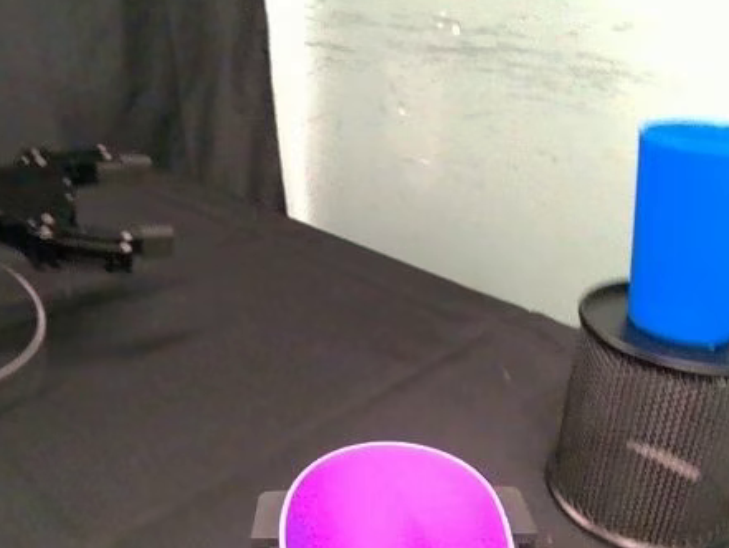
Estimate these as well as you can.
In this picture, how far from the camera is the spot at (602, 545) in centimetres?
29.1 cm
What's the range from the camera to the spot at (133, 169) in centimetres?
42.7 cm
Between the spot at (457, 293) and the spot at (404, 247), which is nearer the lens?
the spot at (457, 293)
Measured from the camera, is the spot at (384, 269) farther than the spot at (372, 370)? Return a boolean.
true
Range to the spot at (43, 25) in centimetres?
79.1 cm
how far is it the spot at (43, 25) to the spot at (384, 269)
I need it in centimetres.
54.9 cm
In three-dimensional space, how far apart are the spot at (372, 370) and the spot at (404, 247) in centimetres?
59.6 cm
